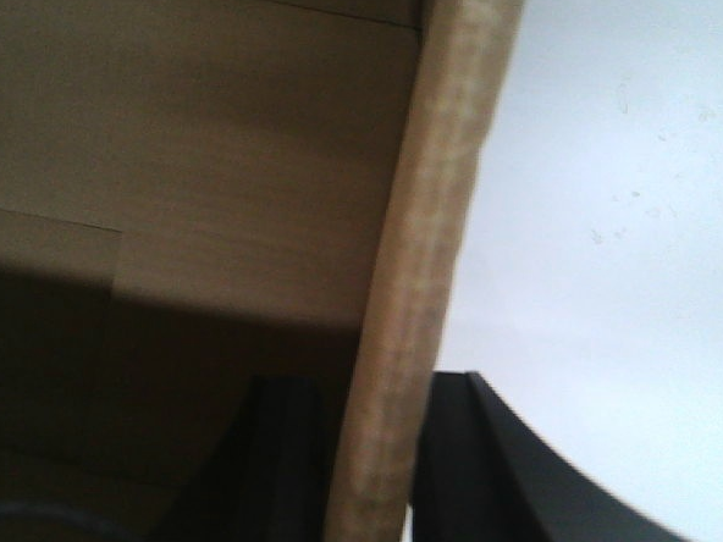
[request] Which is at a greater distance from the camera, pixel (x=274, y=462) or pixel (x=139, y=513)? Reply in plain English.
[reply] Pixel (x=139, y=513) is further away.
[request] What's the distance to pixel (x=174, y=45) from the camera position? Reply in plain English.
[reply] Somewhere near 306 millimeters.
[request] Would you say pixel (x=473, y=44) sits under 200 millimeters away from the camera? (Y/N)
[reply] Y
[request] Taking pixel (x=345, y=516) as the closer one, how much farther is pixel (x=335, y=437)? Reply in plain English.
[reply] I'd say 169 millimeters.
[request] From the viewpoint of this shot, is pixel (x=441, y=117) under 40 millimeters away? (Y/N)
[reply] N
